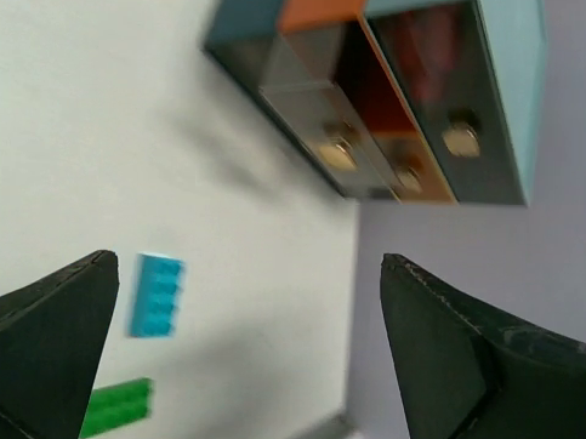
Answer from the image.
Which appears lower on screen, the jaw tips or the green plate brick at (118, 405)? The green plate brick at (118, 405)
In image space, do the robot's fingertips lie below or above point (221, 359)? Above
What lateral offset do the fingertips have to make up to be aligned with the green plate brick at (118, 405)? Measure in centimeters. Left by 10.7 cm
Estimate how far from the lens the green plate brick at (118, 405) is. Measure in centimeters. About 36.4 cm
